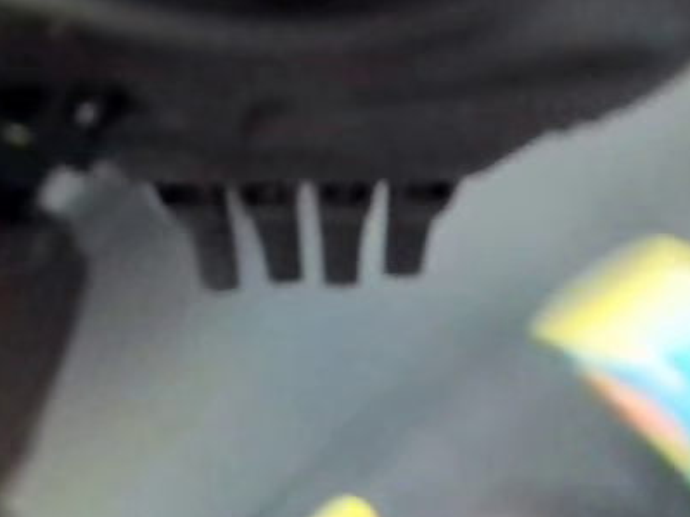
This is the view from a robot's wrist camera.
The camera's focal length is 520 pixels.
(1) Out of the surface at column 166, row 28 and the surface at column 196, row 415, which one is the farther away?
Solution: The surface at column 196, row 415
(2) If I drew a straight line from the surface at column 505, row 481 to the surface at column 459, row 268, how long would it be?
Solution: 6.4 inches
(3) Please tell me the depth of the surface at column 459, row 268 as seen from the camera.
Solution: 15.5 inches
(4) How far is the surface at column 196, row 415 from the surface at column 140, row 507?
Solution: 3.6 inches
